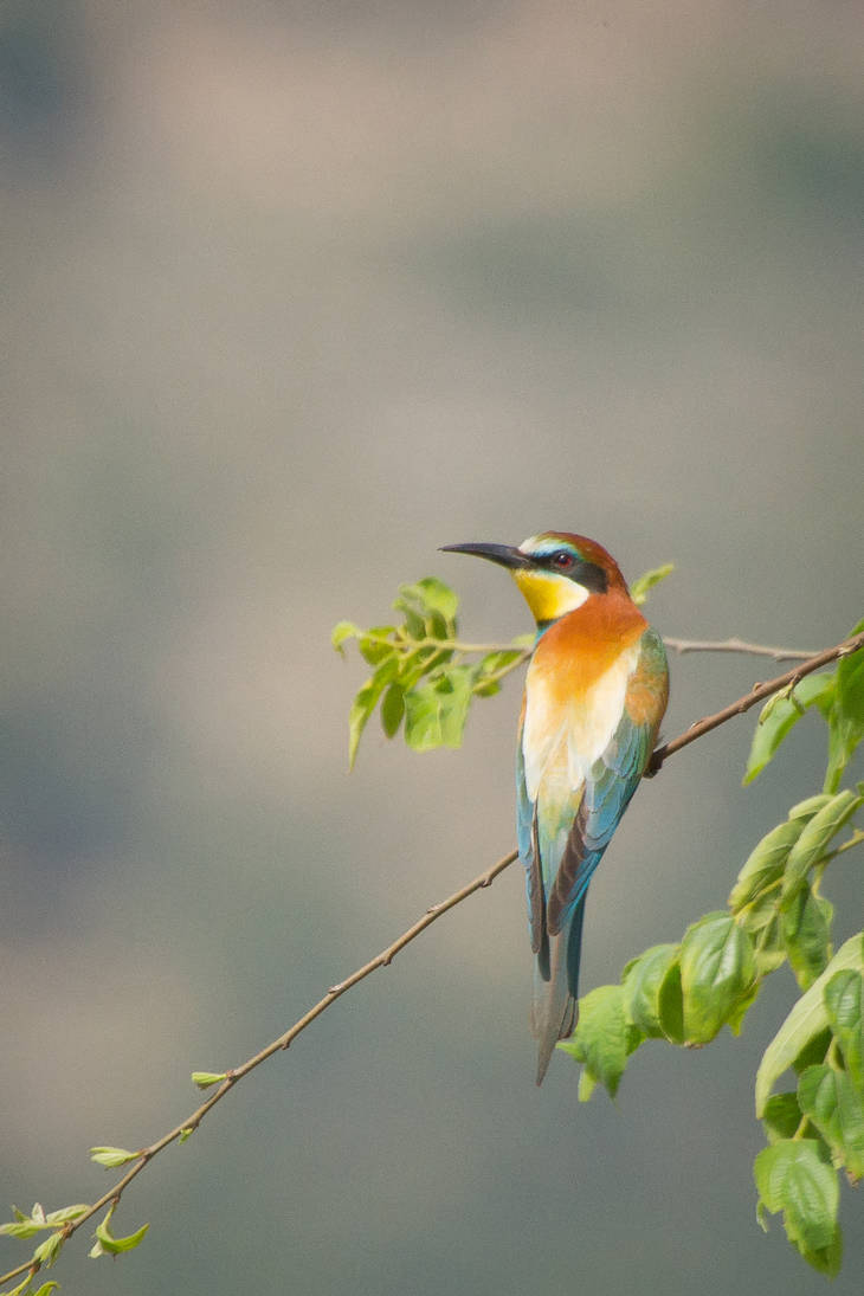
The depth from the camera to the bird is 0.798m.
